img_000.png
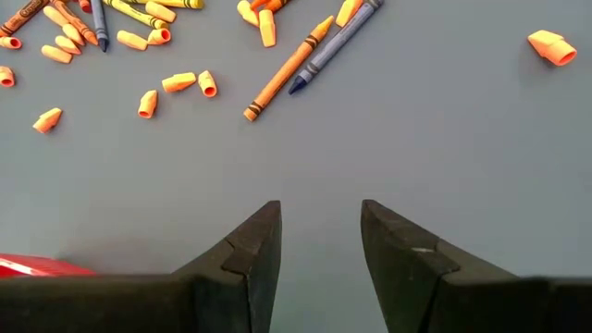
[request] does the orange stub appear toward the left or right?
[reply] right
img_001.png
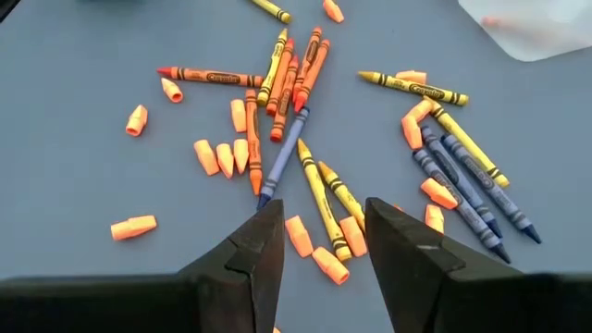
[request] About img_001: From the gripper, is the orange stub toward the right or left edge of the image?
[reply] left
